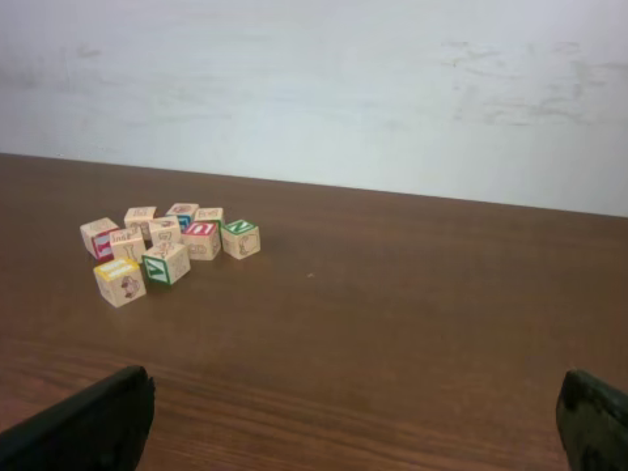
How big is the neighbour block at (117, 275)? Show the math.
Actual span ≈ 4.0 cm
Edge pixels: (112, 261), (128, 301)
Apparent span = √((128 − 112)² + (301 − 261)²) = 43 px
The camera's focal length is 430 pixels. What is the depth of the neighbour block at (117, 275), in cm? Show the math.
Distance from the camera = focal length × actual span ÷ apparent span = 430 × 4.0 ÷ 43 = 40.0 cm
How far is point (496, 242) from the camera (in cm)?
51.1
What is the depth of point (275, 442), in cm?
27.1
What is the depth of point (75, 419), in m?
0.069
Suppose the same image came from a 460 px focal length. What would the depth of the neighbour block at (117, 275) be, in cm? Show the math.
Distance from the camera = focal length × actual span ÷ apparent span = 460 × 4.0 ÷ 43 = 42.8 cm
